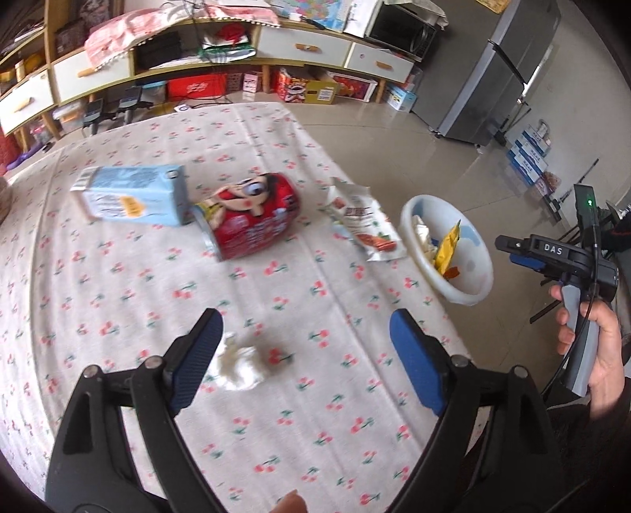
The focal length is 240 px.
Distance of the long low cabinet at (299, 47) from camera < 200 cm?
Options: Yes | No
Yes
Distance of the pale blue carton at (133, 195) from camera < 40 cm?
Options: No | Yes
Yes
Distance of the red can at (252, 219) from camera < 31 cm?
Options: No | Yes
Yes
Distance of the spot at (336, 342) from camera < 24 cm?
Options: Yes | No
Yes
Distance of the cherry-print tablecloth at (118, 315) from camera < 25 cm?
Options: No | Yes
Yes
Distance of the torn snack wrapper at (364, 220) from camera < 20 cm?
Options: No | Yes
No
